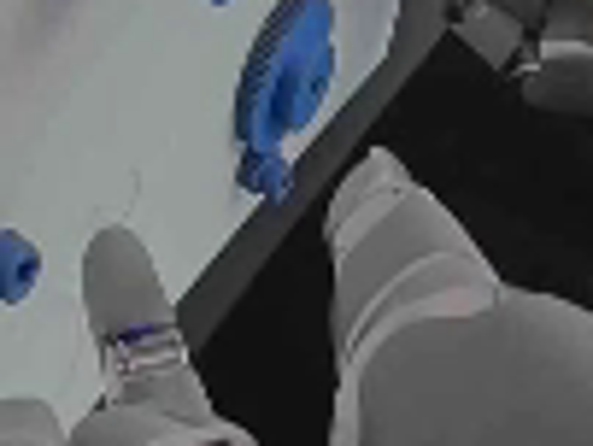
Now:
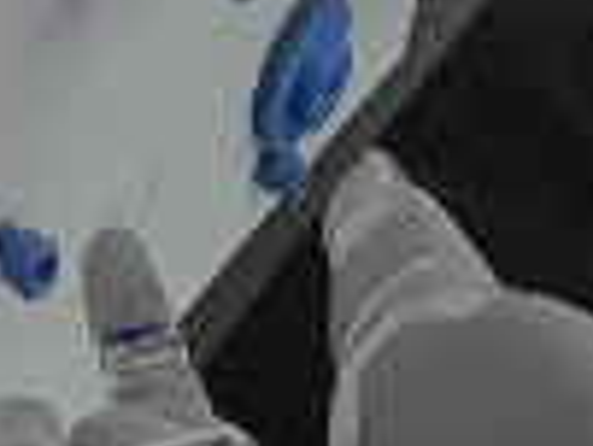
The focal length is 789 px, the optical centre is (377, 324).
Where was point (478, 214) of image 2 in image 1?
[470, 214]
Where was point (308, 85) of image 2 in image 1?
[290, 85]
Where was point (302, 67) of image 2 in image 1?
[284, 67]
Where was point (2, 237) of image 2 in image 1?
out of view
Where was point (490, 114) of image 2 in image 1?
[468, 123]
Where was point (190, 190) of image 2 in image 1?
[172, 192]
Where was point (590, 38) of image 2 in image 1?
hidden
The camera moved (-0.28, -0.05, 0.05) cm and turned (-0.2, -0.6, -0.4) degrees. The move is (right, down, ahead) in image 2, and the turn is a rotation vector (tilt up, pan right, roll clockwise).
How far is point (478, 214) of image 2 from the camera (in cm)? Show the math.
Match in image 1: (470, 214)
Lens distortion: too large to triangulate
Depth ≈ 100.0 cm
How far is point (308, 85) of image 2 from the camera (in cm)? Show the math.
Match in image 1: (290, 85)
Lens distortion: too large to triangulate
Depth ≈ 31.4 cm
